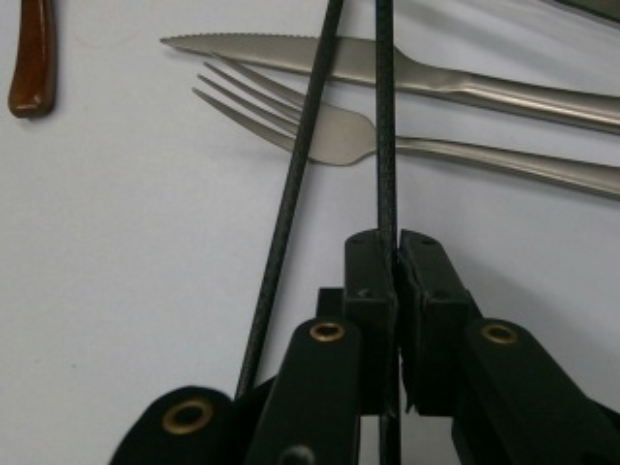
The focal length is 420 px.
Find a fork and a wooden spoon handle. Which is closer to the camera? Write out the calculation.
Fork: at (343, 132), depth ≈ 15.3 cm
Wooden spoon handle: at (30, 59), depth ≈ 18.0 cm
Depths: 15.3 < 18.0
Closer: fork
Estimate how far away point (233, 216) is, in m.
0.15
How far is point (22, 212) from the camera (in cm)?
16.0
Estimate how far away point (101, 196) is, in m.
0.16
